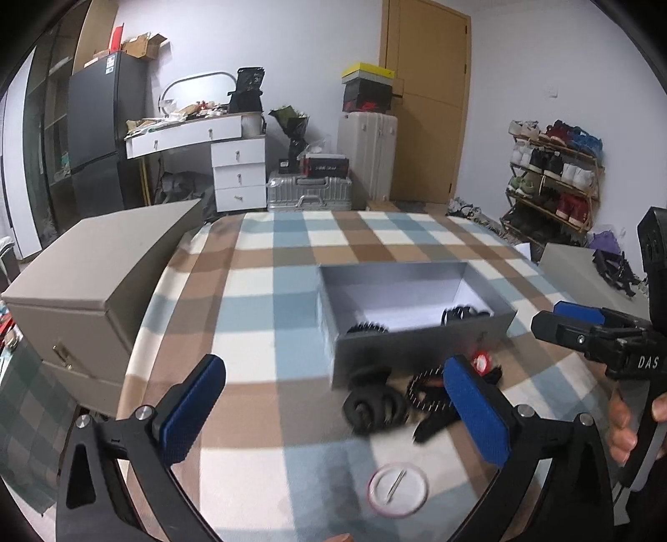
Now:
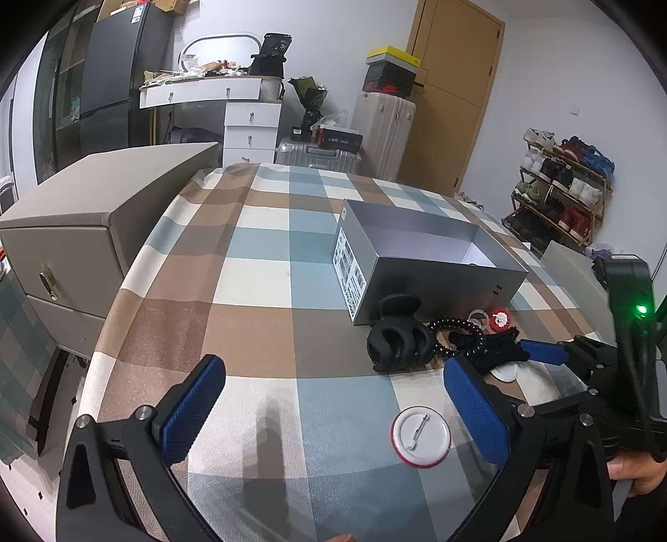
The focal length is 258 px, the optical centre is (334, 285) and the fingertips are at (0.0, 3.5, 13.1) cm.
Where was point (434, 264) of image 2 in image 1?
[404, 334]
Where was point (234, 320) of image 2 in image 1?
[226, 398]
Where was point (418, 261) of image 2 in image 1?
[385, 335]
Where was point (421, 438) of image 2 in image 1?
[397, 492]
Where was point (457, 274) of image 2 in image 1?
[432, 336]
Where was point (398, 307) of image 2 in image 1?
[369, 376]
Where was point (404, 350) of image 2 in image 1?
[375, 419]
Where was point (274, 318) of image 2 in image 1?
[261, 393]
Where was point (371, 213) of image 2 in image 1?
[345, 274]
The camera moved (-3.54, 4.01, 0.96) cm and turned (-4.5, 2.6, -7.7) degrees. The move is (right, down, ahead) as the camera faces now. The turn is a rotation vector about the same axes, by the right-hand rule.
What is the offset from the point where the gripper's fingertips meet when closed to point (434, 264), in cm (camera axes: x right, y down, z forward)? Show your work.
In image 1: (404, 334)
Lens distortion: small
With the camera's turn undone = (404, 334) rotated by (4.5, -2.6, 7.7) degrees = (385, 321)
Parallax in y = 321 - 264 = 57 px
Pixels from centre = 321 - 285 = 36 px
Depth = (focal length × move down - pixels from centre × move ahead) / parallax = (258 × 4.01 - 36 × 0.96) / 57 = (1034.58 - 34.56) / 57 = 1000.02 / 57 = 17.5 cm
Right of the camera ≈ 7.2 cm
Down from the camera ≈ -1.4 cm
Offset = (right, down, depth) - fingertips = (7.2, -1.4, 17.5) - (0.0, 3.5, 13.1) = (7.2, -4.9, 4.4) cm
Between the fingers? no
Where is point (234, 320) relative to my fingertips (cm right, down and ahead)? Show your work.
In image 1: (226, 398)
Lens distortion: too large to triangulate
Depth ≈ 17.7 cm
Right of the camera ≈ -7.3 cm
Down from the camera ≈ 2.6 cm
Offset = (right, down, depth) - fingertips = (-7.3, 2.6, 17.7) - (0.0, 3.5, 13.1) = (-7.3, -0.9, 4.6) cm
Between the fingers? no
